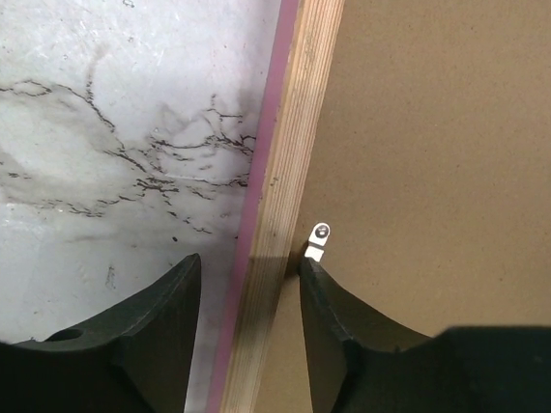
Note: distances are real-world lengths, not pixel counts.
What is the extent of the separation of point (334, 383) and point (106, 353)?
46mm

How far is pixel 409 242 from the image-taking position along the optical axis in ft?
0.56

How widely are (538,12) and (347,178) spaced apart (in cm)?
10.7

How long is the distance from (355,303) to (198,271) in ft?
0.23

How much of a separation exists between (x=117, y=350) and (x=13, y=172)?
0.294 feet

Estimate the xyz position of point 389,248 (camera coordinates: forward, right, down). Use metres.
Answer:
(0.168, 0.050, 0.019)

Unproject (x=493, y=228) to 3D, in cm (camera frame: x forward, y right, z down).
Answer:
(18.3, 10.5, 1.1)

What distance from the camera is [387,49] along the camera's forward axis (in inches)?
5.71

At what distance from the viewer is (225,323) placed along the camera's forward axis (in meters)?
0.16

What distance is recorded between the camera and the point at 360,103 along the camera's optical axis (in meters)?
0.15

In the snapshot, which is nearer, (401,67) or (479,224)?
(401,67)

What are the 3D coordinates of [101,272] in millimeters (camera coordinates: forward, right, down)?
(141, -66, 25)

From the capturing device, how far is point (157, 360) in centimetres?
9.0

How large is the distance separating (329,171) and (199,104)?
0.06 metres

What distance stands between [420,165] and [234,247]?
0.09 m

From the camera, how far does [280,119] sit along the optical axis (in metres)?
0.13

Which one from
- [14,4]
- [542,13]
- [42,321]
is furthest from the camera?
[542,13]

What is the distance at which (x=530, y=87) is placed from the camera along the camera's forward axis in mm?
168

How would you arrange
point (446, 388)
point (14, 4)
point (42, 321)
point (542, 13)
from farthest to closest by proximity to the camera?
point (542, 13) → point (42, 321) → point (14, 4) → point (446, 388)

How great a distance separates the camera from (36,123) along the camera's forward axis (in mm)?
122

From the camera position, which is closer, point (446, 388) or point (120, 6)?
point (446, 388)

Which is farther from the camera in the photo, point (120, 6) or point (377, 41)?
point (377, 41)

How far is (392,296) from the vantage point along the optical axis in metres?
0.18
